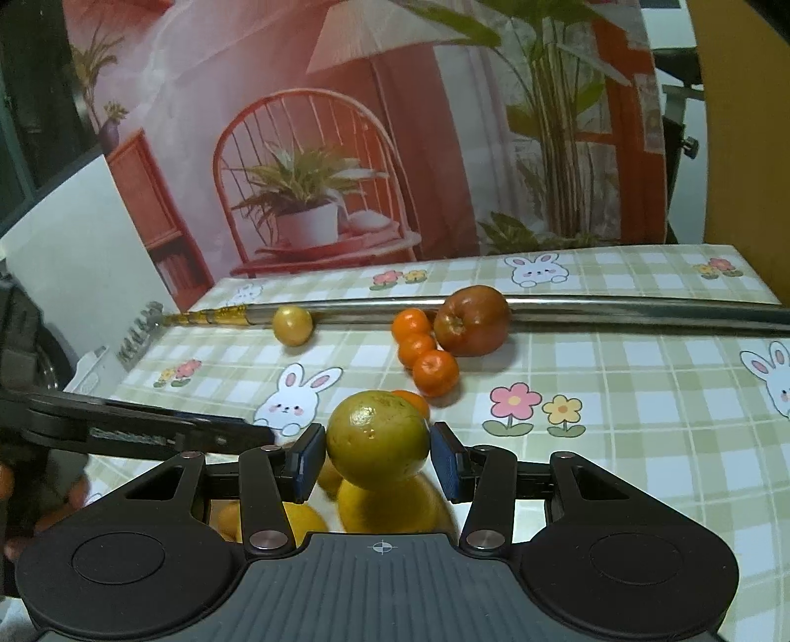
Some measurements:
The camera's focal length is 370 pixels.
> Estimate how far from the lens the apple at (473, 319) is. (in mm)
about 295mm
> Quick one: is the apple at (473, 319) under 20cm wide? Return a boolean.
true
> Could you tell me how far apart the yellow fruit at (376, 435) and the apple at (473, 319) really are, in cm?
about 18.4cm
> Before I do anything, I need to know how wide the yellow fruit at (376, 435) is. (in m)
about 0.040m
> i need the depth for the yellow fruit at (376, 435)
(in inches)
about 5.4in
